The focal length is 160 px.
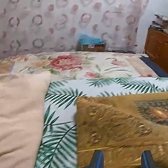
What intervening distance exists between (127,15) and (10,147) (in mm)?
2198

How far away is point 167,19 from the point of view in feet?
5.64

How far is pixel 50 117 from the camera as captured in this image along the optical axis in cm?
28.7

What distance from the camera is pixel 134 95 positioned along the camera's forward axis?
13.52 inches

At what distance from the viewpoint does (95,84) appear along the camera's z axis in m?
0.40

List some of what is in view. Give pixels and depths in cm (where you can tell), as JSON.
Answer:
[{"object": "palm-leaf printed cotton bedsheet", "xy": [59, 141], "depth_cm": 23.7}, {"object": "mustard-gold patterned woven cloth", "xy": [150, 121]}]

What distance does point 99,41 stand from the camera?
2.02m

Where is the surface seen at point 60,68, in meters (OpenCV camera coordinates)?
(-0.178, -0.121, 1.173)

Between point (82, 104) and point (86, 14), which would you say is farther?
point (86, 14)

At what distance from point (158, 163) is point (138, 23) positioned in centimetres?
227.0

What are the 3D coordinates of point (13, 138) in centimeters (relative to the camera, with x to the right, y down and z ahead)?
(-11.3, 7.6, 21.4)

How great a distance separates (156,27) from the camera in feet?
6.58

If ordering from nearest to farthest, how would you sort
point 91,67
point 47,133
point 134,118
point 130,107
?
point 134,118, point 47,133, point 130,107, point 91,67

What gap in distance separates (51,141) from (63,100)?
112 millimetres

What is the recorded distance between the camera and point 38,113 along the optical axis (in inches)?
10.54

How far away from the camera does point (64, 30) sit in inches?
78.83

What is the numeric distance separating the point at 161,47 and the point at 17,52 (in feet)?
6.35

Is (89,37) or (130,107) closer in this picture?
(130,107)
